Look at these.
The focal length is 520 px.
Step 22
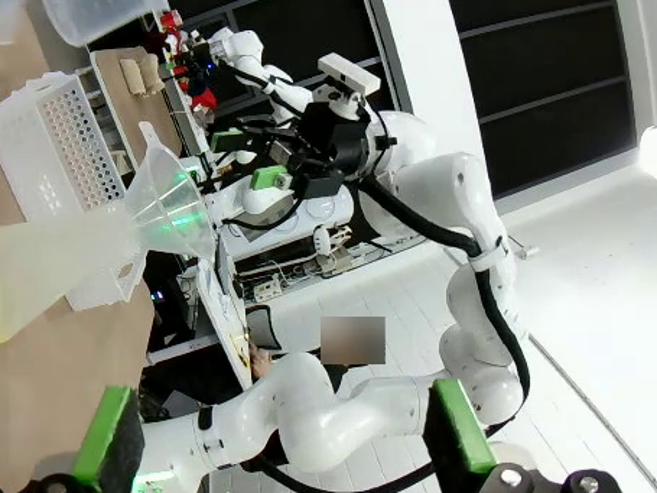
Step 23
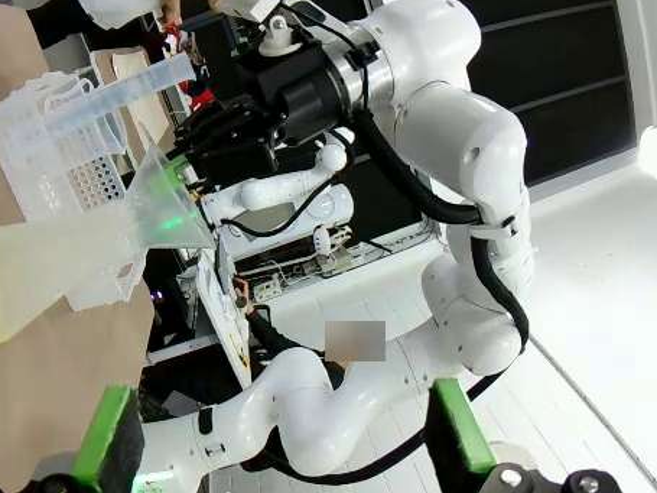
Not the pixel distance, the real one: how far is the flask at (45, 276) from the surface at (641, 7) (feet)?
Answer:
18.8 feet.
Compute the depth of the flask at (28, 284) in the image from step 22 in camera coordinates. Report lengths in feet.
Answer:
1.2 feet.
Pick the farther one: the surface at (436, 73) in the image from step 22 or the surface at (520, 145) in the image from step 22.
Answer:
The surface at (520, 145) in the image from step 22.
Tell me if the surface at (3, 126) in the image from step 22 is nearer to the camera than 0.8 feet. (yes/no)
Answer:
No.
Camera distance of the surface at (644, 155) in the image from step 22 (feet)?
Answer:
9.2 feet.
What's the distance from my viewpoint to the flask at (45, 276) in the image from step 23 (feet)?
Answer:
1.2 feet.
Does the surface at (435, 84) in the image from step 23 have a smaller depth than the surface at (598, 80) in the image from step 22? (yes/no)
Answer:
Yes.
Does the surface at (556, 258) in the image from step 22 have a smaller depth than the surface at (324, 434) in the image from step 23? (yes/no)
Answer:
No.
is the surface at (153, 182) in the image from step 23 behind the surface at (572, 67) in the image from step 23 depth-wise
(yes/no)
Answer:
No.
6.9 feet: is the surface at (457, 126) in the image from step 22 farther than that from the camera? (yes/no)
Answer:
Yes.
